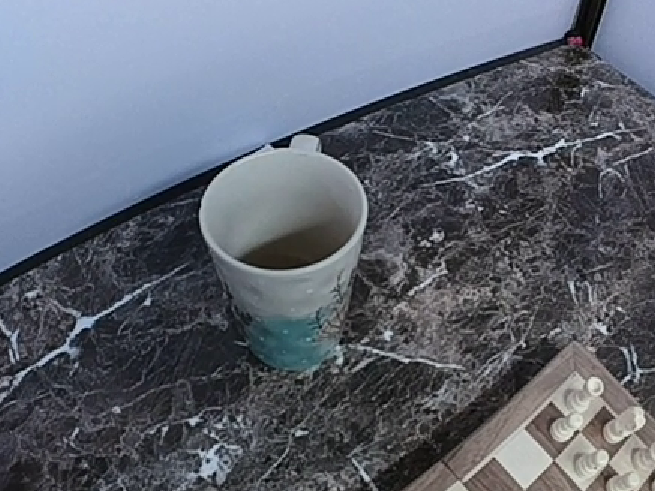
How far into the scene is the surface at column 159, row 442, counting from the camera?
The camera is 32.9 cm from the surface at column 159, row 442.
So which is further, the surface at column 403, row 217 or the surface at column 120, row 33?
the surface at column 403, row 217
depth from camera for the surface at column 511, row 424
31.3 cm.
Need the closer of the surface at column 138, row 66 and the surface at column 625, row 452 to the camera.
Looks like the surface at column 625, row 452.
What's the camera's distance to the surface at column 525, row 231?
I'd say 45.0 cm.
